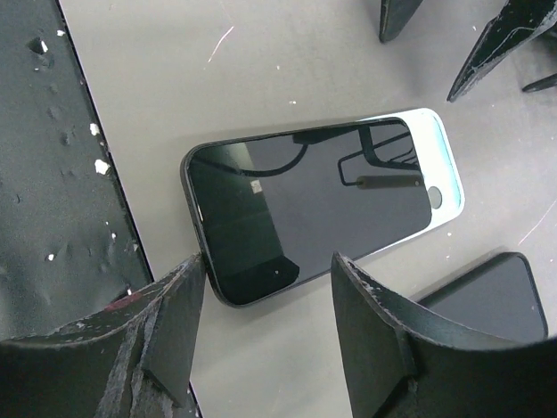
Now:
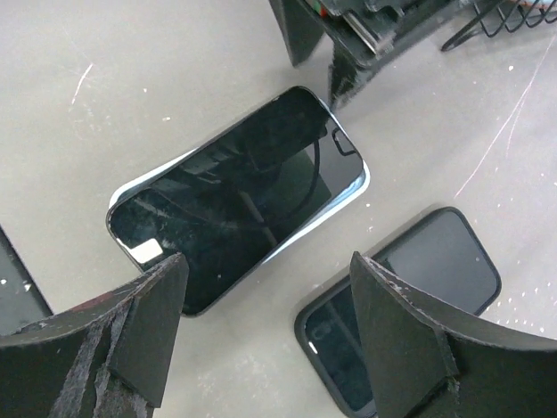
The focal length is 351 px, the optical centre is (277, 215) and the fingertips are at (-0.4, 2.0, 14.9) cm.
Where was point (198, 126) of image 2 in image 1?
[318, 116]
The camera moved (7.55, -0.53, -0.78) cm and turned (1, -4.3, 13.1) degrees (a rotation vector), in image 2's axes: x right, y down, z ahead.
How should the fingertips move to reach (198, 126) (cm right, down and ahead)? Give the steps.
Same point in image 1: (318, 116)
Lens distortion: small
With the camera's turn undone = (318, 116) rotated by (-1, 4.3, -13.1) degrees = (321, 112)
Parallax in x = 321 - 198 = 123 px
Pixels from centre = 321 - 277 = 44 px
Depth = (focal length · move right - pixels from centre · move ahead) / parallax = (351 · 7.55 - 44 · (-0.78)) / 123 = (2650.05 - (-34.32)) / 123 = 2684.37 / 123 = 21.8 cm
Right of the camera = (x - centre x) · depth / focal length = (198 - 277) · 21.8 / 351 = -4.9 cm
Down from the camera = (y - centre y) · depth / focal length = (126 - 215) · 21.8 / 351 = -5.5 cm
Offset = (right, down, depth) - fingertips = (-4.9, -5.5, 21.8) - (-0.4, 2.0, 14.9) = (-4.5, -7.5, 6.9) cm
Between the fingers? no
